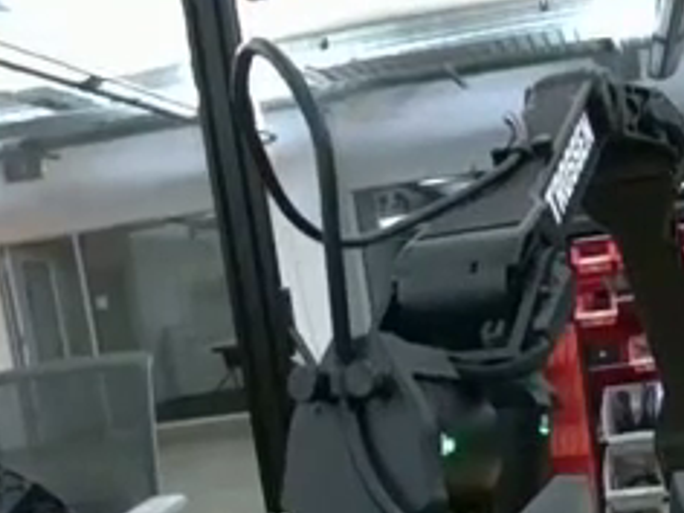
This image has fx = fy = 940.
[request] Is point <137, 439> further away from the camera than point <531, 47>? Write 1 for yes and 0 for no.
[reply] 0
[request] Quick one: point <181, 297> nearer the lens than point <265, 453>? Write 1 for yes and 0 for no.
[reply] 0
[request] What distance is point <128, 114> from the camera at? In metres, please. A rough figure will do. Reply in plain English.
[reply] The depth at point <128, 114> is 4.8 m.
[request] How far away from the viewer does point <682, 369> sit? In metres, please. A rough figure will do. Reply in plain English.
[reply] The picture puts point <682, 369> at a depth of 0.7 m.
[request] What distance is there between point <531, 47> and point <682, 369>? In metres, please. A rough figure will do. Reply in plain English.
[reply] The distance separating point <531, 47> and point <682, 369> is roughly 4.0 m.
[request] Taking depth into account, what's the distance between point <137, 439> and point <128, 114>? In metres, please. A rough figure will do. Reply in plain English.
[reply] A string stretched from point <137, 439> to point <128, 114> would measure 2.9 m.
[request] What's the distance to point <204, 331> from the camera position? In metres, please. A rough figure will do. Reply in plain English.
[reply] Point <204, 331> has a depth from the camera of 4.7 m.
